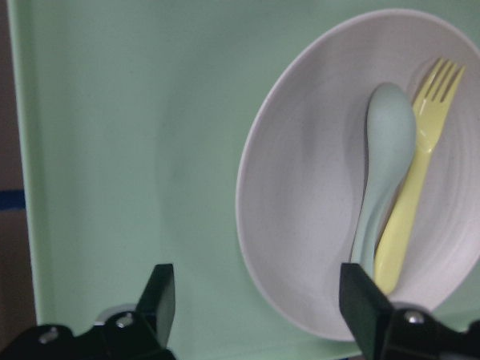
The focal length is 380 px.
Is the plate at (302, 170) left or right of the robot hand? Answer in a sentence. For the plate at (302, 170), it's right.
Is the light-green tray at (140, 94) left or right of the robot hand? Answer in a sentence. For the light-green tray at (140, 94), it's left.
Is the fork at (433, 102) left or right of the robot hand? Answer in a sentence. For the fork at (433, 102), it's right.
